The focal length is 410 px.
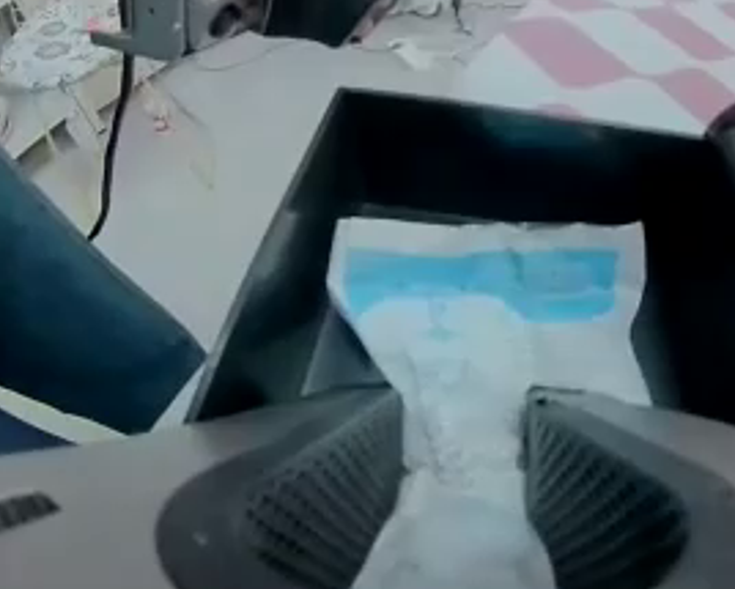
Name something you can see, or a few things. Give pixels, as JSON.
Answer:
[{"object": "black box", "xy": [270, 289]}]

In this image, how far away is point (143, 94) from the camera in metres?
1.478

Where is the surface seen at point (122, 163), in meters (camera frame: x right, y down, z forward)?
(-0.859, -0.401, 1.324)

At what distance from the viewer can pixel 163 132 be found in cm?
137.9

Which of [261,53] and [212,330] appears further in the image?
[261,53]

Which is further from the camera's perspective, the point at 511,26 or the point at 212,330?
the point at 212,330

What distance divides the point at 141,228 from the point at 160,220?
0.205 ft

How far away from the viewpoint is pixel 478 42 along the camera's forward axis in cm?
162.4

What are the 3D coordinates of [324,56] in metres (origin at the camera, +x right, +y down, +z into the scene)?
(-0.216, -0.981, 1.562)

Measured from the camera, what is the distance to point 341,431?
0.093m

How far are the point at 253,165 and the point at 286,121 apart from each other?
0.737 feet

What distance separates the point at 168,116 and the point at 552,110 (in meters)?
1.590

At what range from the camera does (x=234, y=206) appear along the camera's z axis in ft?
4.061

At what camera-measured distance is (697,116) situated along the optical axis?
7.10 inches

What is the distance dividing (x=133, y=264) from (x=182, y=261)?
0.151 m

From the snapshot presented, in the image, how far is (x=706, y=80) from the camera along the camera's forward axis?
0.642ft

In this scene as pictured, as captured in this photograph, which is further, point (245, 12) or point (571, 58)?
point (571, 58)

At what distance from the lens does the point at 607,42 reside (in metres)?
0.217
